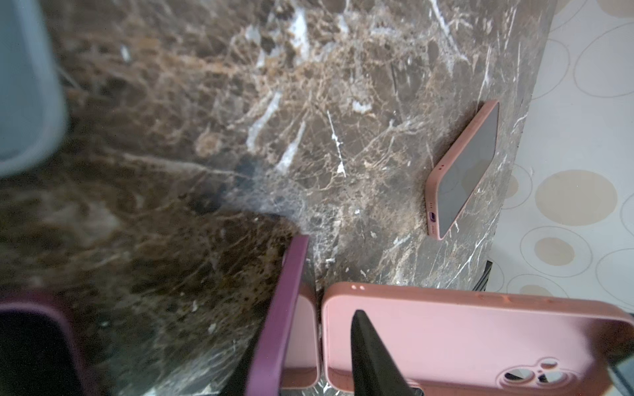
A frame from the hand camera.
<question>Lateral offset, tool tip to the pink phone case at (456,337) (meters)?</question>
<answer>Right: 0.081m.</answer>
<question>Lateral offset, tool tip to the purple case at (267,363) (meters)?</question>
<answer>Left: 0.011m.</answer>
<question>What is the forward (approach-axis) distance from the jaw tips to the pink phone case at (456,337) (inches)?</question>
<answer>0.6in.</answer>
